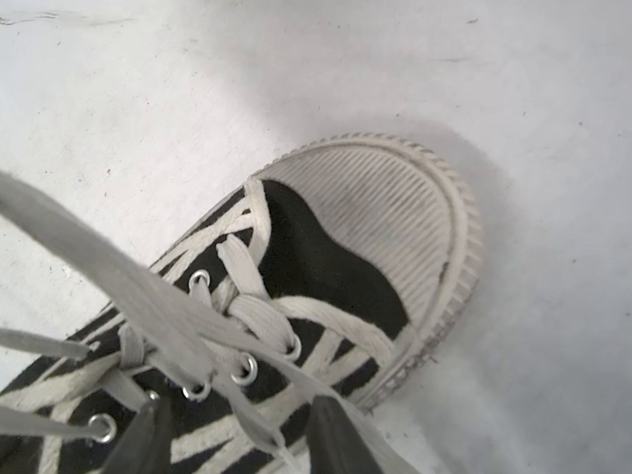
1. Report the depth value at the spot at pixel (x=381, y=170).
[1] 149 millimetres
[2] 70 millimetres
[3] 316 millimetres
1
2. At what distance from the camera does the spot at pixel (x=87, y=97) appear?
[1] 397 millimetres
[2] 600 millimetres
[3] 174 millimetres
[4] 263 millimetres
4
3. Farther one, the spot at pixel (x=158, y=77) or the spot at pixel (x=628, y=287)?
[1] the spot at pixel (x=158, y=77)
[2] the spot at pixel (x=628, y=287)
1
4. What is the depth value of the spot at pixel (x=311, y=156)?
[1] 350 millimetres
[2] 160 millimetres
2
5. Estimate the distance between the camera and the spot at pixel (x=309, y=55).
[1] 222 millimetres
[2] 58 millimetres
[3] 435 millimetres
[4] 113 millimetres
1
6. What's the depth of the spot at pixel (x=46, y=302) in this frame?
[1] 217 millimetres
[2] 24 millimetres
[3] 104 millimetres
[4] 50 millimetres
1
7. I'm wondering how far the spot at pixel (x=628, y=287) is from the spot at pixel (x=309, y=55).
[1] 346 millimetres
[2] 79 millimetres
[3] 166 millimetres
3
